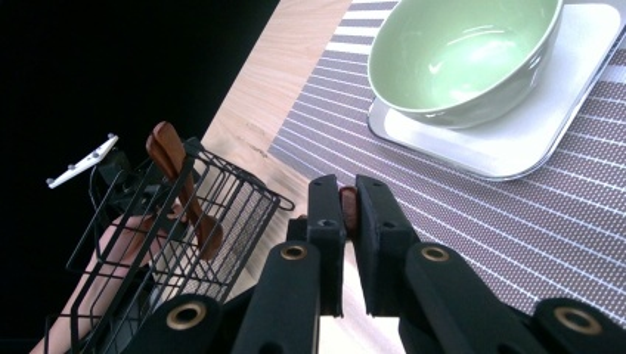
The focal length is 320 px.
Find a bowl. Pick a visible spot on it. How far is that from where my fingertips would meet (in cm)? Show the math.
Where the fingertips would meet: pixel (337, 195), depth ≈ 11.2 cm
Bowl: pixel (461, 50), depth ≈ 25.9 cm
Ahead = object depth − fingertip depth = 25.9 − 11.2 = 14.7 cm
Right of the fingertips ≈ 11.2 cm
Down from the fingertips ≈ -10.9 cm
Straight-line distance = √(ahead² + right² + down²) = √(14.7² + 11.2² + (-10.9)²) = 21.5 cm
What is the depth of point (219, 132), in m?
0.54
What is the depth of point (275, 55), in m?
0.50
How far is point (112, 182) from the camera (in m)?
0.40
